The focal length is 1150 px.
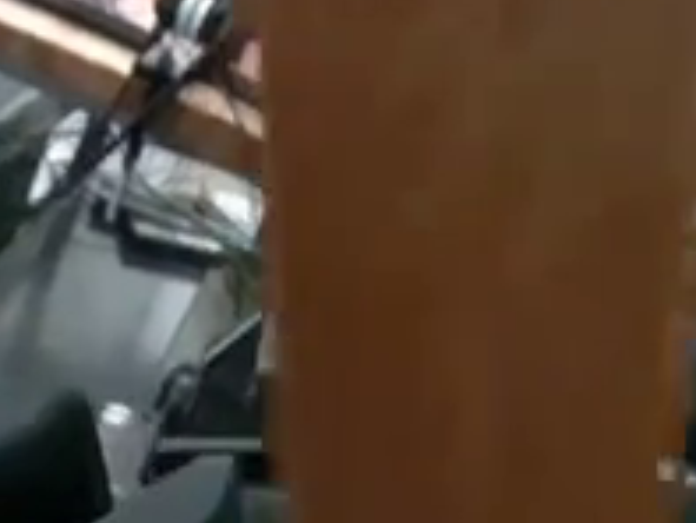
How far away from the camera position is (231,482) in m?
0.100

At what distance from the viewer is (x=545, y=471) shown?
0.086 m

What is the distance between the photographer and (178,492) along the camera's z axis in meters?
0.098

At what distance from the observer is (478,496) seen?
0.088 meters
